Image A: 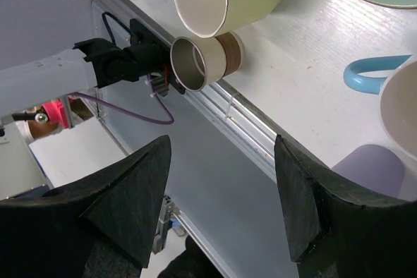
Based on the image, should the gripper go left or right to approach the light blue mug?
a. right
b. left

a

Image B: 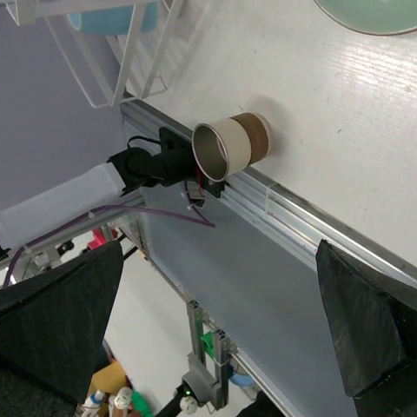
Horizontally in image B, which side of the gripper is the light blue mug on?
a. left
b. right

a

